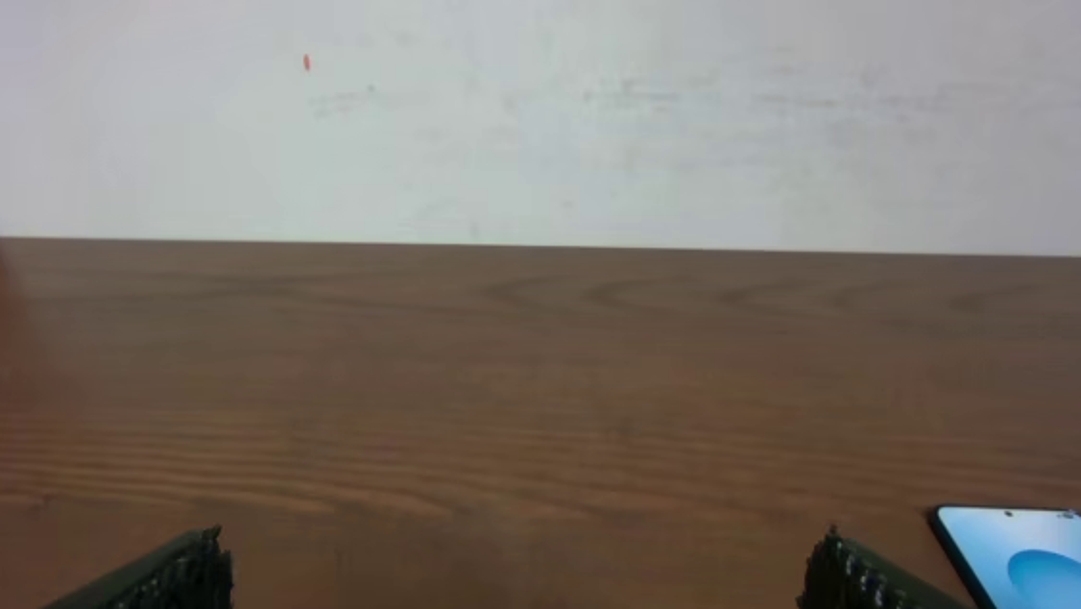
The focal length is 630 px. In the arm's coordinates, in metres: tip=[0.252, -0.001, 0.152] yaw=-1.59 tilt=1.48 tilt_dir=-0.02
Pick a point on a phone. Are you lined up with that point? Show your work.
Phone: at (1045, 573)
Where the gripper would land if lowered vertically: below the picture
Offset right in the picture ≈ 0.243 m
Offset up in the picture ≈ 0.127 m
Picture right, in the arm's axes = (cos(yaw), sin(yaw)) = (cos(-1.59), sin(-1.59)) = (-0.019, -1.000)
Picture up, in the arm's axes = (-sin(yaw), cos(yaw)) = (1.000, -0.019)
Move = offset right × picture right + offset up × picture up = 0.243 × (-0.019, -1.000) + 0.127 × (1.000, -0.019) = (0.122, -0.245) m
New position = tip + move = (0.252, -0.001) + (0.122, -0.245) = (0.374, -0.246) m
Distance to move = √(0.122² + (-0.245)²) = 0.274 m
Lined up (within 0.02 m)? 0.274 ≥ 0.02, so no
